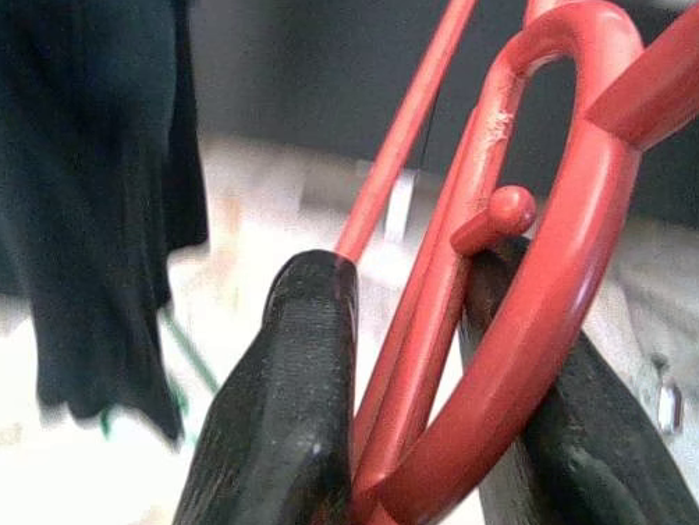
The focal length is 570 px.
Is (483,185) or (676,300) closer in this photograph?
(483,185)

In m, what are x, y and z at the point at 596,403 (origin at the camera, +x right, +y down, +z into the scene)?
(0.026, 0.015, 0.059)

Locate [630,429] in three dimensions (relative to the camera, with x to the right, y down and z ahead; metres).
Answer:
(0.029, 0.017, 0.057)

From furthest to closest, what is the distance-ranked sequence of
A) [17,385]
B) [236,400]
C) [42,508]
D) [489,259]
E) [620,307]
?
[620,307] → [17,385] → [42,508] → [489,259] → [236,400]

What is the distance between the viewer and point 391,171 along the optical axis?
0.453ft

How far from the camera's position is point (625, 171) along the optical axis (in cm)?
5.7

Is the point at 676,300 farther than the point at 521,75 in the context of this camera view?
Yes

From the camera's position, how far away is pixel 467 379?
60mm

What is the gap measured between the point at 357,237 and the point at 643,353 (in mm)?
1090

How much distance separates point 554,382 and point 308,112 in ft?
2.873

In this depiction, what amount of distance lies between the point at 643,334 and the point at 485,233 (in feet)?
3.764

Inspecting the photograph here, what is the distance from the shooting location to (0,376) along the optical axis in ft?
2.886

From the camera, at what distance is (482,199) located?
9.2 cm

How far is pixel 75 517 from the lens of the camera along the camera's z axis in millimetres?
763

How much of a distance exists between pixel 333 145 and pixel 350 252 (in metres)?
0.834

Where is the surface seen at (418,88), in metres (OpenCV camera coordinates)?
(0.019, -0.047, 0.151)

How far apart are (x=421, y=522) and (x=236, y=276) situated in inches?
39.61

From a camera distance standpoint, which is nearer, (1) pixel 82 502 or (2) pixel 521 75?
(2) pixel 521 75

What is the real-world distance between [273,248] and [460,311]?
1039 millimetres

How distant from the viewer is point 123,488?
31.14 inches

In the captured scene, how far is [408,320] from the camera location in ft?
0.316

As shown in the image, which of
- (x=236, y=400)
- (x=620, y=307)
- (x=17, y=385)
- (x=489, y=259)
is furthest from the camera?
(x=620, y=307)

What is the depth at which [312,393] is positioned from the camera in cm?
6.0
